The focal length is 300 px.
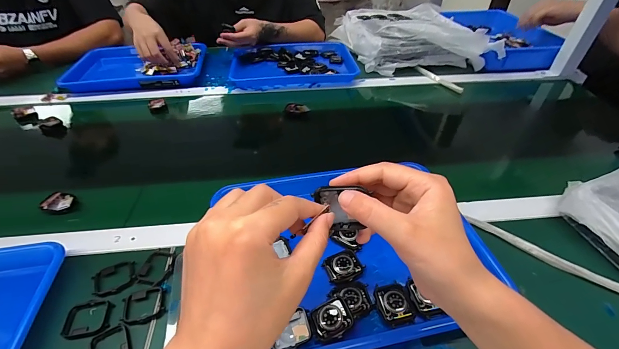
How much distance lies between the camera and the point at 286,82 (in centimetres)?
75.4

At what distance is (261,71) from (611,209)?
29.64 inches

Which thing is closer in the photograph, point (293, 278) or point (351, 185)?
point (293, 278)

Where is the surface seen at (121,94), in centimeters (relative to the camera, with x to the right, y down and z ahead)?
(-46.0, -19.7, 74.5)

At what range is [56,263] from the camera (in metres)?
0.37

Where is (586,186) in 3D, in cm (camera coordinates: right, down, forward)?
(37.2, 1.6, 40.9)

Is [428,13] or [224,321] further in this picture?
[428,13]

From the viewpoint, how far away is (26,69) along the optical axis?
31.88 inches

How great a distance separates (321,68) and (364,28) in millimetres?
183

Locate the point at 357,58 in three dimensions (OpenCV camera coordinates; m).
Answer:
(0.130, -0.315, 0.828)

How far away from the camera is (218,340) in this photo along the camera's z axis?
158 millimetres

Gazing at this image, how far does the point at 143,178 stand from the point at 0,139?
560 mm

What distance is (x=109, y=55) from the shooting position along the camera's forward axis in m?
0.89

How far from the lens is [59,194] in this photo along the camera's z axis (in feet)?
1.59

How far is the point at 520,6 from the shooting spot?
1.28 meters

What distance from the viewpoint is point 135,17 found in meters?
0.75

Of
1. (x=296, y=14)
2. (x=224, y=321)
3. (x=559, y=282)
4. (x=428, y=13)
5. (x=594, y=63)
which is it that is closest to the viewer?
(x=224, y=321)

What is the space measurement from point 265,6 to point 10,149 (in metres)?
0.99

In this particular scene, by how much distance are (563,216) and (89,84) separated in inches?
39.96

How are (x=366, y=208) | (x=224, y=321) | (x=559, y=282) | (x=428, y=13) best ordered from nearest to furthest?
(x=224, y=321), (x=366, y=208), (x=559, y=282), (x=428, y=13)

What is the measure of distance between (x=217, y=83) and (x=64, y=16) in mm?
647

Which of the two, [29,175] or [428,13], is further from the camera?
[29,175]

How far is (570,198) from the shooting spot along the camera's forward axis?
411 mm
